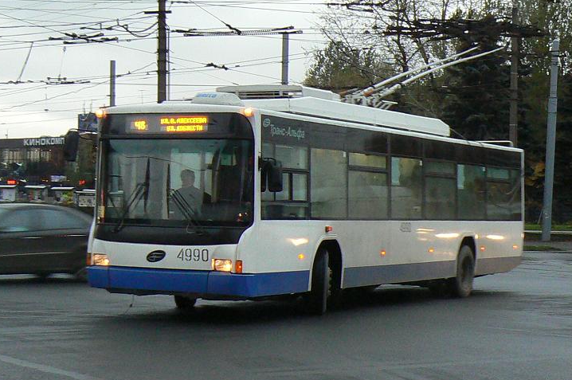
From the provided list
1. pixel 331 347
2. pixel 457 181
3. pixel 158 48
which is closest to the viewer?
pixel 331 347

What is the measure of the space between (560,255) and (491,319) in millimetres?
24891

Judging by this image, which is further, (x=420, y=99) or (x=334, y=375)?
(x=420, y=99)

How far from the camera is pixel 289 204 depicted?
563 inches

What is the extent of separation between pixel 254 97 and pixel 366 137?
178 centimetres

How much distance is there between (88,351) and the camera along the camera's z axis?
422 inches

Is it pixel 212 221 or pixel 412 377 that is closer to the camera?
pixel 412 377

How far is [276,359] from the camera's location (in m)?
10.5

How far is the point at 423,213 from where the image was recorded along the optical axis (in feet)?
58.8

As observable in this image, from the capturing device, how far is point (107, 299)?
1723 cm

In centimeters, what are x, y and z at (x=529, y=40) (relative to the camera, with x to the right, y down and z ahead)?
(1491, -917, 6684)

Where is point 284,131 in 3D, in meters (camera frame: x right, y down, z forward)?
(-0.02, -0.76, 14.39)

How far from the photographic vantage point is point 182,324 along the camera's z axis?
44.8 feet

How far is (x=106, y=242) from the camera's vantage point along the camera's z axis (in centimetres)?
1393

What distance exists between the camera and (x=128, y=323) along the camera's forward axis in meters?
13.5

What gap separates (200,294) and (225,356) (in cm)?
280

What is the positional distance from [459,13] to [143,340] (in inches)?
1539

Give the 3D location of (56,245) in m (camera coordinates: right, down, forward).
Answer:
(-4.22, 1.03, 20.23)

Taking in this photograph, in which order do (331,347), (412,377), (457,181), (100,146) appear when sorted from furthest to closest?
(457,181)
(100,146)
(331,347)
(412,377)

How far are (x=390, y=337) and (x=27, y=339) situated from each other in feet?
13.4

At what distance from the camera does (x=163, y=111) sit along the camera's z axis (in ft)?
46.2

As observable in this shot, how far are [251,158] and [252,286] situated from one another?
5.23 feet

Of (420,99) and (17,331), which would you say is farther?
(420,99)
